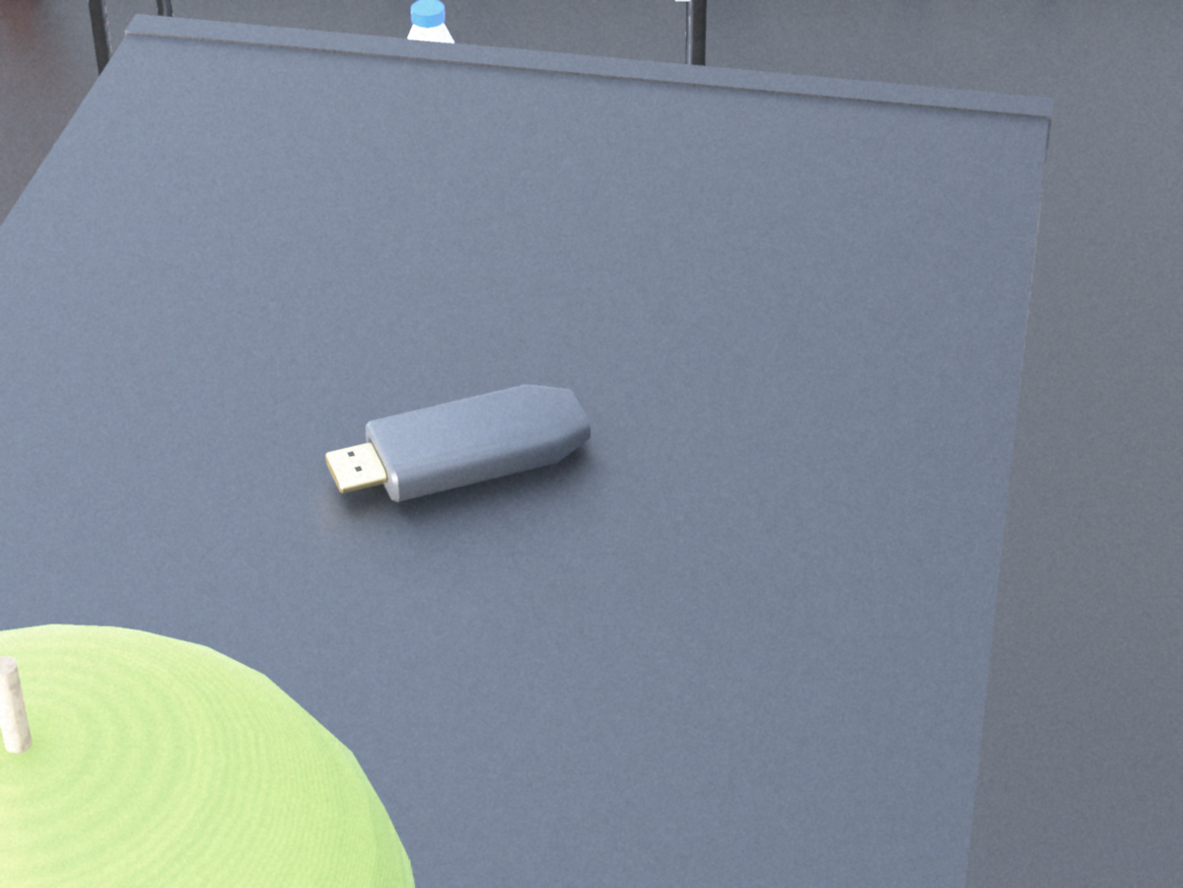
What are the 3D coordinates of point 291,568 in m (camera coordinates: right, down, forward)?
(-0.042, 0.017, 0.367)

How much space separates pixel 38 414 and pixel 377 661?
7.7cm

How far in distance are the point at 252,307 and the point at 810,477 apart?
3.78 inches

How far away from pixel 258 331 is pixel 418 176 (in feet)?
0.163

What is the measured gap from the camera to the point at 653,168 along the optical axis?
1.466 ft

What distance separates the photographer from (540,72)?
472 millimetres

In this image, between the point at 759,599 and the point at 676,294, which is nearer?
the point at 759,599

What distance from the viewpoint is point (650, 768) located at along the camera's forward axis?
1.103ft

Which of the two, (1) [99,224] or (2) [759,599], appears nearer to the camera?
(2) [759,599]

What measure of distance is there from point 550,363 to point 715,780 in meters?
0.091

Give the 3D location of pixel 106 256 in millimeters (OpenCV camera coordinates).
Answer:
(-79, -31, 427)

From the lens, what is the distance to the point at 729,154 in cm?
45.0

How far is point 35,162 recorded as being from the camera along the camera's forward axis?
9.664ft

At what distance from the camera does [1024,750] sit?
2.214 m

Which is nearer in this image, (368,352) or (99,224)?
(368,352)

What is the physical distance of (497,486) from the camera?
1.249 feet

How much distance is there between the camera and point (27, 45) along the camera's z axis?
314.8cm

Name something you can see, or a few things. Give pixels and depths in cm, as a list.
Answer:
- plug (463, 442): 37.8 cm
